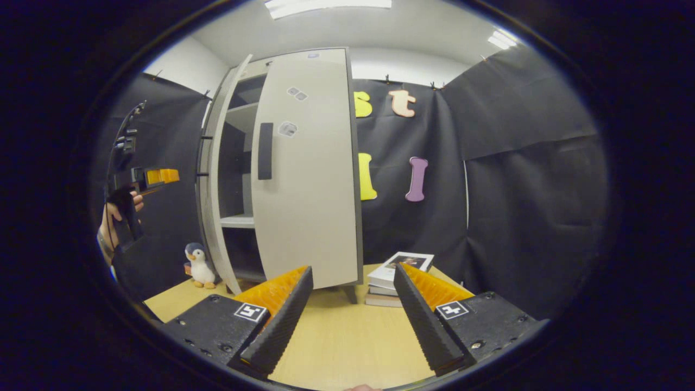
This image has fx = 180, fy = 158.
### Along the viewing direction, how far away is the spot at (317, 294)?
around 53.5cm

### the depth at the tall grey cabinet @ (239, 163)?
around 66.5cm

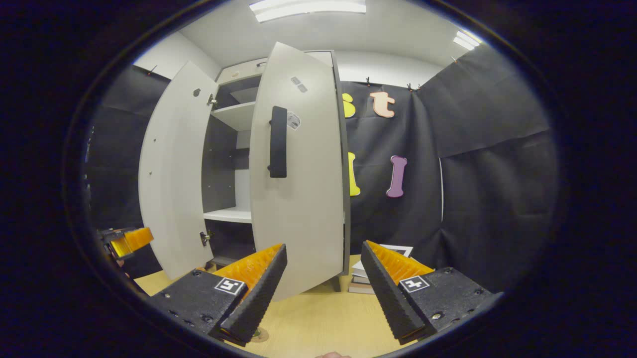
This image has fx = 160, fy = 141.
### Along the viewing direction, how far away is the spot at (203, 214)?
around 45.3cm

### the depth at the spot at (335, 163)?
around 42.3cm

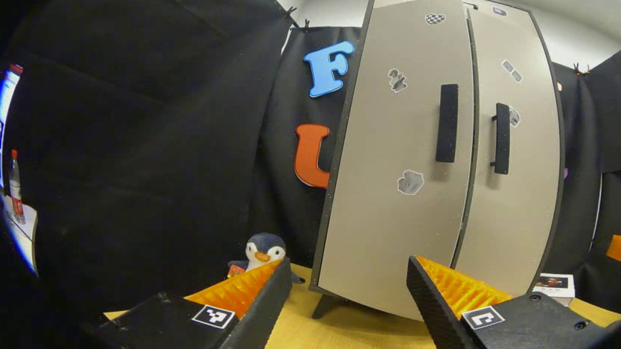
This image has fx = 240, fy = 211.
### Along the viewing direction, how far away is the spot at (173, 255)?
around 72.5cm

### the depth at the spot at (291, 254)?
around 102.5cm

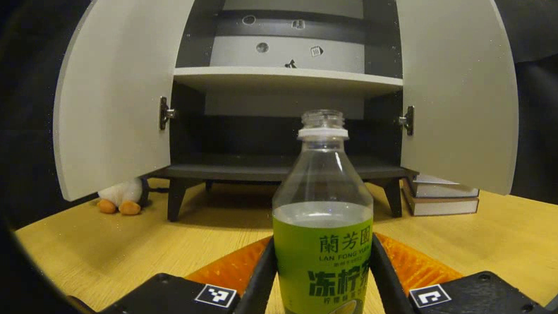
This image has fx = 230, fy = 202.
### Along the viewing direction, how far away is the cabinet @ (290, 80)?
around 37.4cm

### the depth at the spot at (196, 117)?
around 50.3cm

